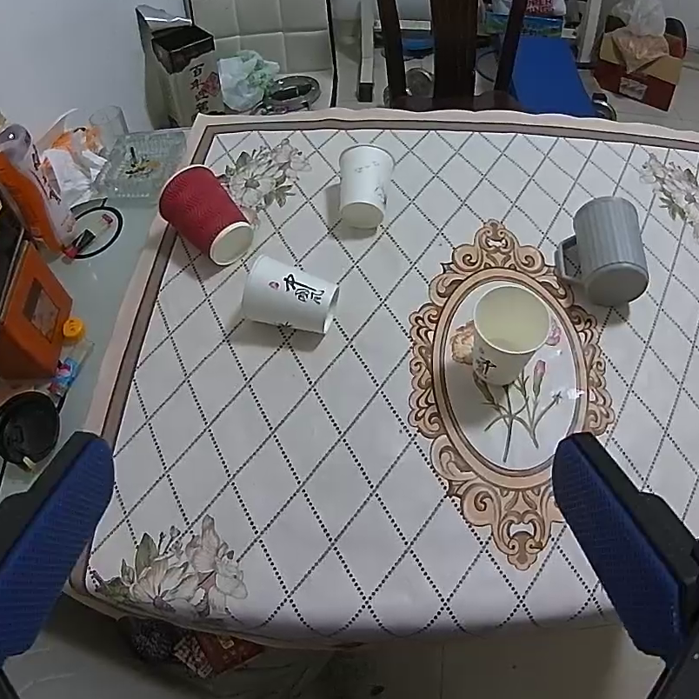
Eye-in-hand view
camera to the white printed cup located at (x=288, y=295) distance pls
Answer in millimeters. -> Depth: 538 millimeters.
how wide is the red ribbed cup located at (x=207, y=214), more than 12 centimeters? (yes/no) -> No.
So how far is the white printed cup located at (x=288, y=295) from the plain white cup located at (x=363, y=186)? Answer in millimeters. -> They're about 177 millimeters apart.
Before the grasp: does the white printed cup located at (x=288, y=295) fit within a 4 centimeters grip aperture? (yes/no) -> No.
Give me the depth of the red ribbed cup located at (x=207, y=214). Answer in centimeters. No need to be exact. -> I'd estimate 61 centimeters.
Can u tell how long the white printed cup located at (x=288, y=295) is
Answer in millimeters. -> close to 96 millimeters
